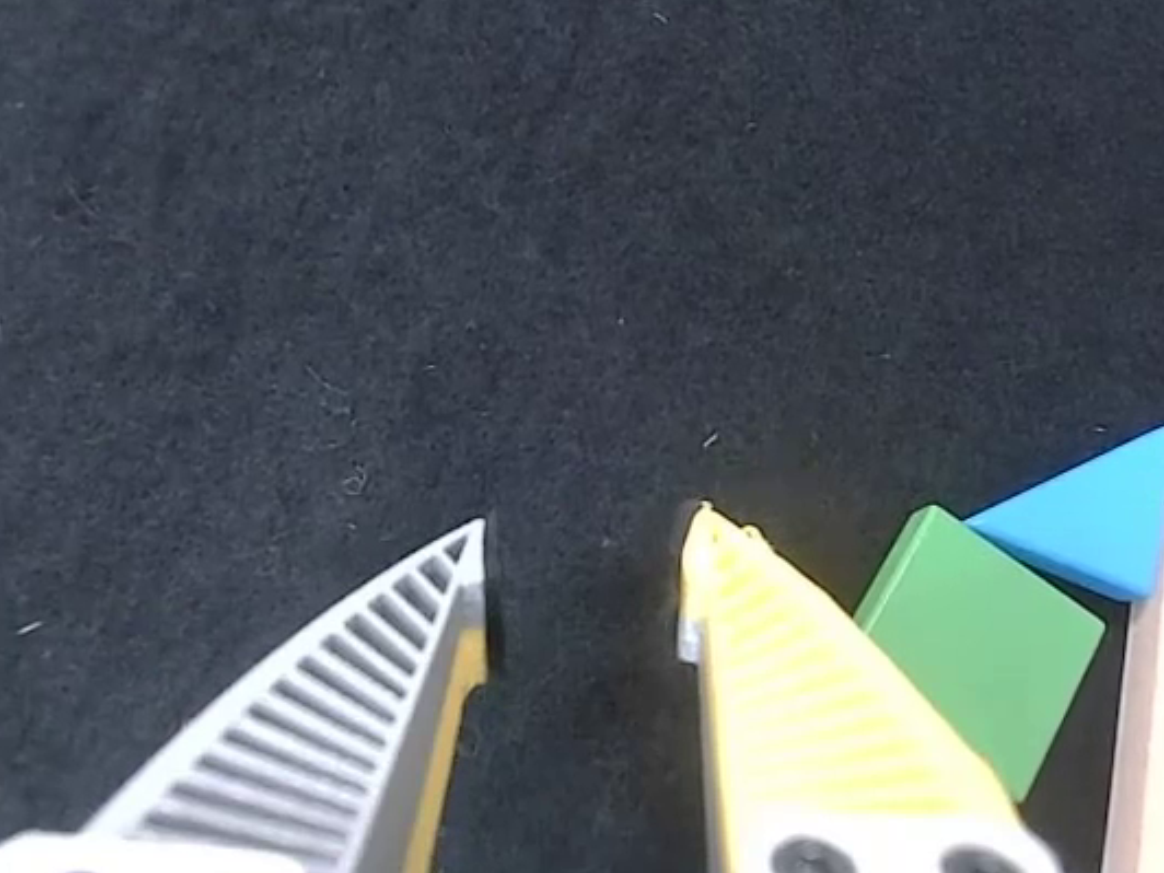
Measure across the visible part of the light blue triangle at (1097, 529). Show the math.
Real size ≈ 2.5 cm
Edges: (1069, 469), (1132, 601)
Size in pixels = √((1132 - 1069)² + (601 - 469)²) = 146 px
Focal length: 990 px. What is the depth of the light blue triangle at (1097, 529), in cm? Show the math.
Depth = focal length · real size / size in pixels = 990 · 2.5 / 146 = 17.0 cm
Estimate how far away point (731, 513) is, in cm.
17.4
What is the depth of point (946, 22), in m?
0.215
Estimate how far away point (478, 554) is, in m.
0.124
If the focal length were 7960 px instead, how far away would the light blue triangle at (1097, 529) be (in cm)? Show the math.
Depth = focal length · real size / size in pixels = 7960 · 2.5 / 146 = 136.3 cm
